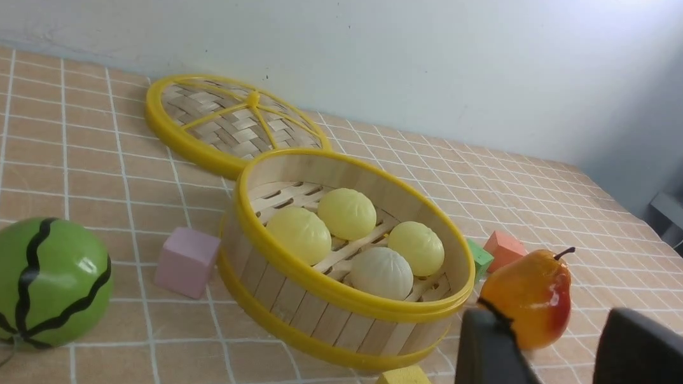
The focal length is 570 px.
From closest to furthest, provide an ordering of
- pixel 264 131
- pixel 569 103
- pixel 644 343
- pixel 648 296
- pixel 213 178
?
pixel 644 343
pixel 213 178
pixel 264 131
pixel 648 296
pixel 569 103

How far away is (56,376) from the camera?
327 mm

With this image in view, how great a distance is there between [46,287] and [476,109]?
2.636 ft

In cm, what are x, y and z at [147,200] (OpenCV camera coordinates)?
(-17.2, 0.8, 50.7)

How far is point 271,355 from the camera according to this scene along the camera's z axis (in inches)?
16.04

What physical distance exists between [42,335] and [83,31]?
47.1 cm

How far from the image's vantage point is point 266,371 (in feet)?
1.29

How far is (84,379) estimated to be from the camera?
1.091ft

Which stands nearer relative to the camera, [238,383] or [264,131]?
[238,383]

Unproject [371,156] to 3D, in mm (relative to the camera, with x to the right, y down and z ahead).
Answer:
(41, -49, 794)

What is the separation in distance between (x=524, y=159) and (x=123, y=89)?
0.72 meters

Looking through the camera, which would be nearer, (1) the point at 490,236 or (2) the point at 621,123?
(1) the point at 490,236

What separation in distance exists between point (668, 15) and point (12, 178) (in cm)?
104.7

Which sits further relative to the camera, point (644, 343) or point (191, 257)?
point (191, 257)

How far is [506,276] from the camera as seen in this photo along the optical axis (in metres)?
0.53

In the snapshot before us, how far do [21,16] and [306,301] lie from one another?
0.49m

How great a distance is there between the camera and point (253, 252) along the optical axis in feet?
1.39

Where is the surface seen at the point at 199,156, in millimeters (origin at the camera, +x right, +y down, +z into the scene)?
(-145, -36, 585)

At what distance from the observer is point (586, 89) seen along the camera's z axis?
3.460ft

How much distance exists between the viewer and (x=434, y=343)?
467 millimetres

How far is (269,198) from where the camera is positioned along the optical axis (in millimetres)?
538

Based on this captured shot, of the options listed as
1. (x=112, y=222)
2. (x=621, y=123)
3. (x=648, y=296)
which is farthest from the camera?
(x=621, y=123)

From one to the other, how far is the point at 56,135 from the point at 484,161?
672mm
